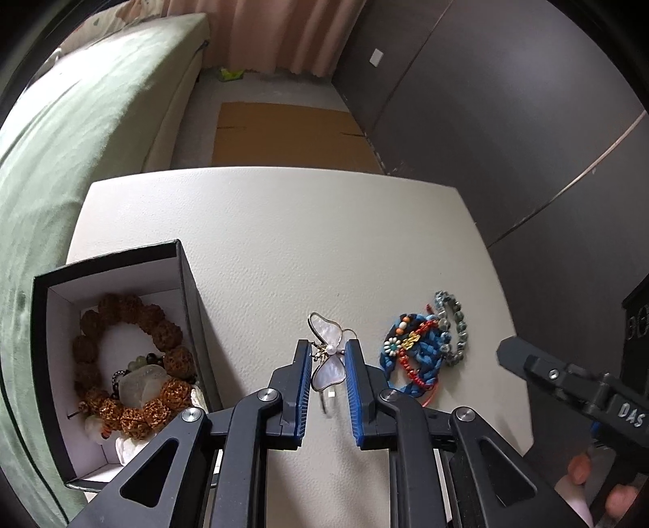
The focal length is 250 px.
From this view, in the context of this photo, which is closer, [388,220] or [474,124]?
[388,220]

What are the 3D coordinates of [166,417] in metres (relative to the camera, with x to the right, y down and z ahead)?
(-0.089, 0.075, 0.103)

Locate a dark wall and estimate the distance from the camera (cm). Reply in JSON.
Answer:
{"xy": [506, 121], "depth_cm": 41.4}

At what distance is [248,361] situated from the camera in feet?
0.475

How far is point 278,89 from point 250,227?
133.8 cm

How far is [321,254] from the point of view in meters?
0.190

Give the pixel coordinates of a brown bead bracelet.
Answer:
(134, 358)

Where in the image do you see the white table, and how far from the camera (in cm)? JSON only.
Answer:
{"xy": [283, 243], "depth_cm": 18.4}

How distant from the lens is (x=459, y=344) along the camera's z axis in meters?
0.191

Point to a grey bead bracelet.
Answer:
(452, 325)

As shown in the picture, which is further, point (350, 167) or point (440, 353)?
point (350, 167)

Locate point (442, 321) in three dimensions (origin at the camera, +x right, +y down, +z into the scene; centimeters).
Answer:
(8.7, 2.9, 17.0)

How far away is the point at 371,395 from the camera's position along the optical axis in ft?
0.237

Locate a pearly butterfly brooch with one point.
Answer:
(327, 358)

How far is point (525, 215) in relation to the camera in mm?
445

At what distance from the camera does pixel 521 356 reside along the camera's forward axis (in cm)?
9.5

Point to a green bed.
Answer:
(81, 142)

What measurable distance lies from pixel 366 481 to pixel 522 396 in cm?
20.4

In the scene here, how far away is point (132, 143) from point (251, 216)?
13.03 inches

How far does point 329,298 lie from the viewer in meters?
0.178

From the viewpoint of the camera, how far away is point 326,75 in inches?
45.52

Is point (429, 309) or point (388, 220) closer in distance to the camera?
point (429, 309)

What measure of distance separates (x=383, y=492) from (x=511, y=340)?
0.135 m
